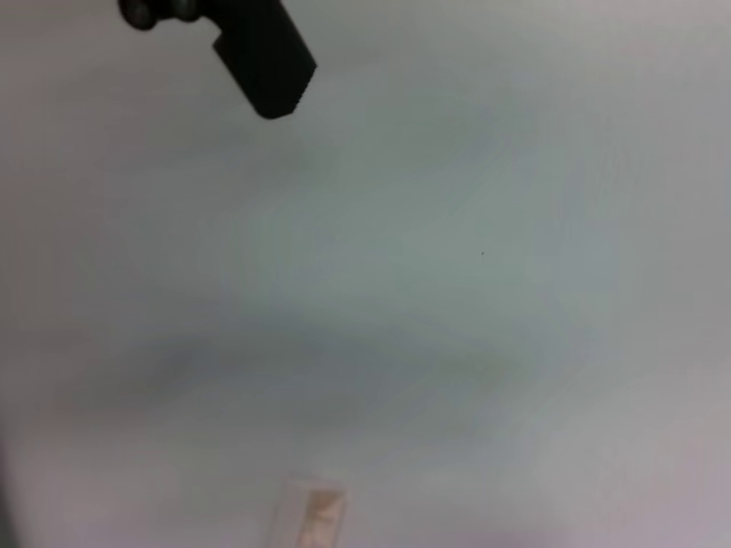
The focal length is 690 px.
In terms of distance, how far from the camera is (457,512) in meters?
0.191

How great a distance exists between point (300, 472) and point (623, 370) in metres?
0.094

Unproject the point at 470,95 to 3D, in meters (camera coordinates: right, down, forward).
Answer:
(0.034, -0.055, 0.209)

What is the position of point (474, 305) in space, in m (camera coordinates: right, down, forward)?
(0.033, 0.008, 0.199)

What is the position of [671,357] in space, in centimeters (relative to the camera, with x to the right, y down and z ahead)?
(8.7, 2.2, 19.4)

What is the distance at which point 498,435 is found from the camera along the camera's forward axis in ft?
0.634

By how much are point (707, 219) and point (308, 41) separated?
12.8 cm

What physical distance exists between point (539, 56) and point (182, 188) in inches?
4.49

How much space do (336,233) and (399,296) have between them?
26mm

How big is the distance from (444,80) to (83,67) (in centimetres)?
11.1

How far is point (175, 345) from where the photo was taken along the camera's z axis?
0.202m

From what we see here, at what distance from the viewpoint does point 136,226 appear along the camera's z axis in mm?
208

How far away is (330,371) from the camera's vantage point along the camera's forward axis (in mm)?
198

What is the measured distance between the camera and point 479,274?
20.0 cm

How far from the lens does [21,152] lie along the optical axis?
0.214 m

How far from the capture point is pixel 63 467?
0.651 ft

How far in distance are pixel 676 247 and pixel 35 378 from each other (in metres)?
0.187

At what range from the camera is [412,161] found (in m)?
0.207
